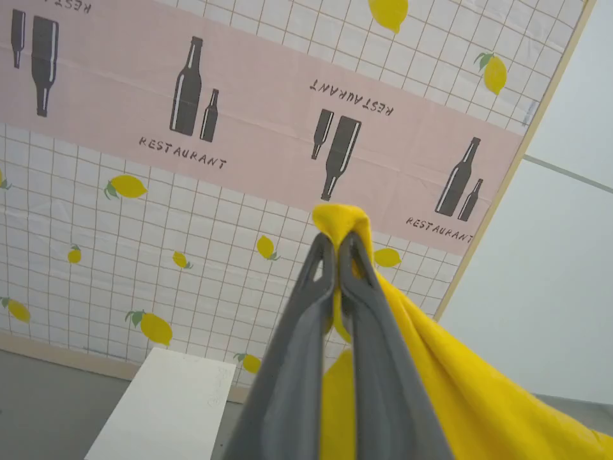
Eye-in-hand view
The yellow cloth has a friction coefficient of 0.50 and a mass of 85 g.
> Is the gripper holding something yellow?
Yes, a yellow cloth.
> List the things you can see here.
A gripper, a yellow cloth, a printed sheet with a pink band, and a plain white rectangular object.
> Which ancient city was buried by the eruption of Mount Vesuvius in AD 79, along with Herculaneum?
Pompeii
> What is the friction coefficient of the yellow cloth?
0.50
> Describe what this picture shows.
A gripper pinches a yellow cloth in front of a sheet printed with lemons, bottles and the word RESTAURANT.
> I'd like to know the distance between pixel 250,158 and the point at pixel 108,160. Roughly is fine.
289 millimeters
